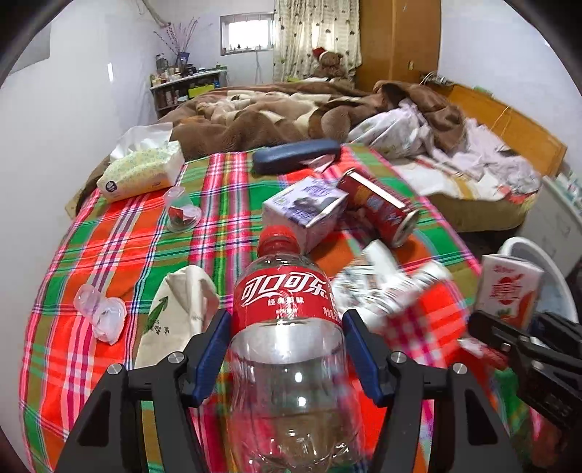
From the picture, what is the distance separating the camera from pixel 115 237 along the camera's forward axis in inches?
8.74

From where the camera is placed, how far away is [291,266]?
11.3 centimetres

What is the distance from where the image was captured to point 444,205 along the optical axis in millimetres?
535

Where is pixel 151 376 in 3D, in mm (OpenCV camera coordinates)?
(-50, 44, 61)

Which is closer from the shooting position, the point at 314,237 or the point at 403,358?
the point at 403,358

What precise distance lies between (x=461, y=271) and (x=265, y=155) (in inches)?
11.42

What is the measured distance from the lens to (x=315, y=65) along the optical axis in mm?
1752

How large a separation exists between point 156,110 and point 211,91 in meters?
0.83

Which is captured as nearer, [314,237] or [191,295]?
[191,295]

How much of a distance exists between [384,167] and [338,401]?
358 millimetres

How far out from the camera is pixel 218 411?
11.4 centimetres

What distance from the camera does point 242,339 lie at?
0.09 meters

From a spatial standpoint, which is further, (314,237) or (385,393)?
(314,237)

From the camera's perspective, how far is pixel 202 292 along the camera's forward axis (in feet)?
0.43

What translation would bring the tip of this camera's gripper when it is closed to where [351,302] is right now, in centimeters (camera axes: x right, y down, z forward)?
(4.1, -0.4, 0.9)

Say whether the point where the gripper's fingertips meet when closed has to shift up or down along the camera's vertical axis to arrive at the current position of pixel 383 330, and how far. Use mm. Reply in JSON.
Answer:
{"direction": "down", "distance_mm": 22}

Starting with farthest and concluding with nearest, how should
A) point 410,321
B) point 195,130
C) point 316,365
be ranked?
point 195,130
point 410,321
point 316,365

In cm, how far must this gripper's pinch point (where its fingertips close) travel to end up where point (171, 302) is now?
8.2

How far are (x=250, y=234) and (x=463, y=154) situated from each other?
995 millimetres

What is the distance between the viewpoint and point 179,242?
21.4 centimetres

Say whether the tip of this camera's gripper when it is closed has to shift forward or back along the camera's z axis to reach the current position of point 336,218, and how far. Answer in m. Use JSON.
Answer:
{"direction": "forward", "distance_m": 0.077}

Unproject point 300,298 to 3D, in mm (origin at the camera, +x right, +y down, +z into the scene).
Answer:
(5, 19, 99)

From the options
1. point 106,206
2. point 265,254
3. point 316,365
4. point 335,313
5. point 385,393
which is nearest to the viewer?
point 385,393

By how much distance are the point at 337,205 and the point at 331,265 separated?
0.179 ft

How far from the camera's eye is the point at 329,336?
0.09m

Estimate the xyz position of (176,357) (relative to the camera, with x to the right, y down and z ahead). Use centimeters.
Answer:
(-4.3, 3.9, 7.1)

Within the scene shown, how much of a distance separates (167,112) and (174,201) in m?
2.25
